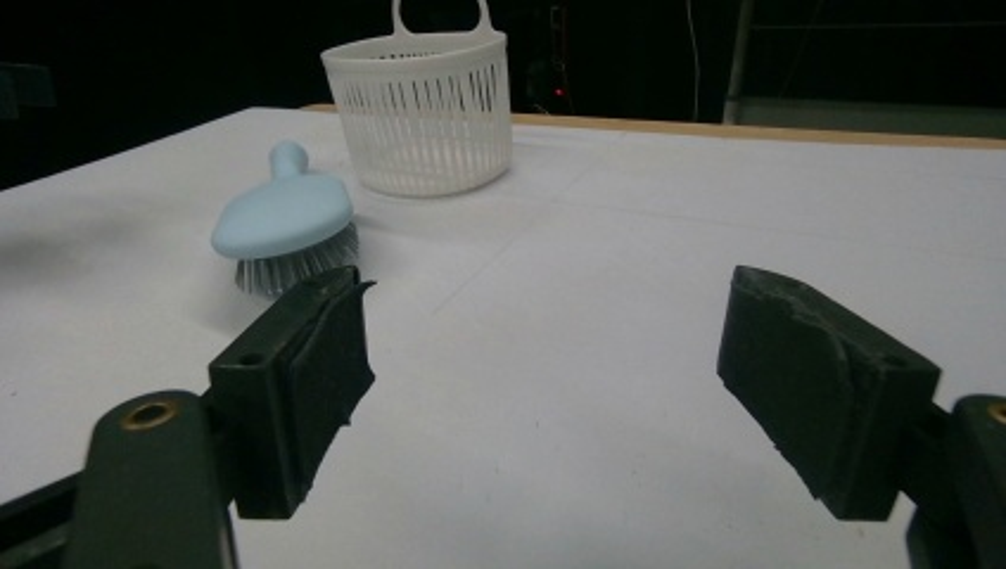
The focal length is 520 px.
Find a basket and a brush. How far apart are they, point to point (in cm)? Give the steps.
Basket: at (421, 84), depth ≈ 31.2 cm
Brush: at (283, 231), depth ≈ 23.5 cm
Difference in the image plane ≈ 11.0 cm
Depth difference = 31.2 − 23.5 = 7.7 cm
Distance = √(difference in the image plane² + depth difference²) = √(11.0² + 7.7²) = 13.4 cm
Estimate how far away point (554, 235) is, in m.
0.30
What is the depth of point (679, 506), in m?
0.15
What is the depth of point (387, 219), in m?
0.34
